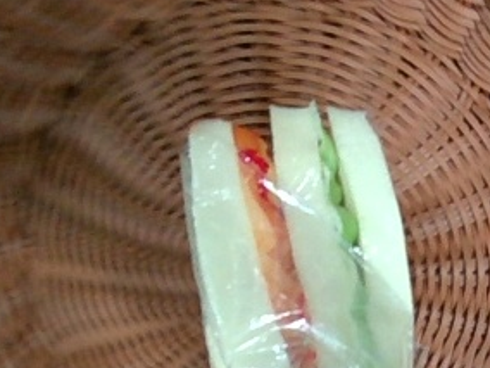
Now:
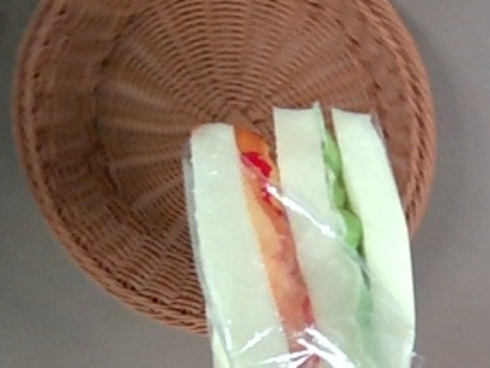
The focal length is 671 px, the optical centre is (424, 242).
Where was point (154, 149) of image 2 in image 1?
[122, 263]
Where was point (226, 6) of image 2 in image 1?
[327, 53]
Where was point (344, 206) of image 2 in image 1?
moved
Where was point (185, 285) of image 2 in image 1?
out of view
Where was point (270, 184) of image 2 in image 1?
moved
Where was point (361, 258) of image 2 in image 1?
moved
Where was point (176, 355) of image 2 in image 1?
out of view
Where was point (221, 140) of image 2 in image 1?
moved
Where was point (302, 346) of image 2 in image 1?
moved
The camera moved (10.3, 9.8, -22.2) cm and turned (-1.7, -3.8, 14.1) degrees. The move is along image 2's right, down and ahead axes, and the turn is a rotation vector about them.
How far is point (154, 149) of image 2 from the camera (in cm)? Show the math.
Same point in image 1: (122, 263)
Lens distortion: small
Without the rotation = (122, 263) rotated by (1.7, 3.8, -14.1) degrees = (185, 308)
Shift in y = 308 − 149 = 159 px
Pixels from centre = 308 − 242 = 66 px
Depth = (focal length × move down − pixels from centre × move ahead) / shift = (671 × 9.8 − 66 × (-22.2)) / 159 = (6575.8 − (-1465.2)) / 159 = 8041 / 159 = 50.6 cm
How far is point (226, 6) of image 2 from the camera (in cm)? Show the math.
Same point in image 1: (327, 53)
Lens distortion: small
Without the rotation = (327, 53) rotated by (1.7, 3.8, -14.1) degrees = (326, 57)
Shift in x = 326 − 226 = 100 px
Pixels from centre = 326 − 424 = -98 px
Depth = (focal length × move right − pixels from centre × move ahead) / shift = (671 × 10.3 − (-98) × (-22.2)) / 100 = (6911.3 − 2175.6) / 100 = 4735.7 / 100 = 47.4 cm
